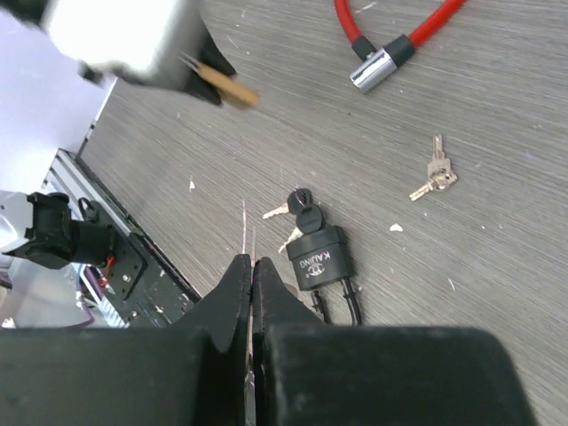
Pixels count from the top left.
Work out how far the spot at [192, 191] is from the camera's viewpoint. 50.7 centimeters
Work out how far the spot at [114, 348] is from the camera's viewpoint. 3.2 centimeters
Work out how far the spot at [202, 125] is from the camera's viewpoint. 52.3 centimeters
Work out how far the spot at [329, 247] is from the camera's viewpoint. 35.0 centimeters
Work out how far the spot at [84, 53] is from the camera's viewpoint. 20.0 centimeters
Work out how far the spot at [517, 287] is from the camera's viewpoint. 28.8 centimeters
